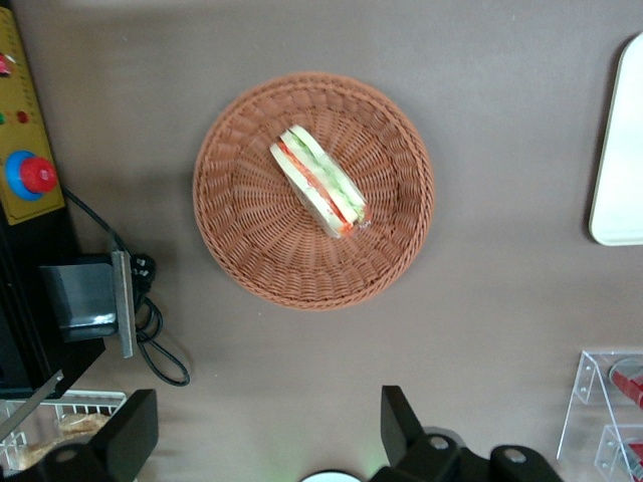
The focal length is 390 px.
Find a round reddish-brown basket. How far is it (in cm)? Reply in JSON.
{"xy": [241, 250], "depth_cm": 52.5}
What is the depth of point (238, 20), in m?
0.459
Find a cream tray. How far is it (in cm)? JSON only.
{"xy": [623, 151], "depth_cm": 49.5}
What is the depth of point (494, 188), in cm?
52.0
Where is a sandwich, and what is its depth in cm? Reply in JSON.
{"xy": [319, 183], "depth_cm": 42.6}
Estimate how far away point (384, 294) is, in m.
0.573
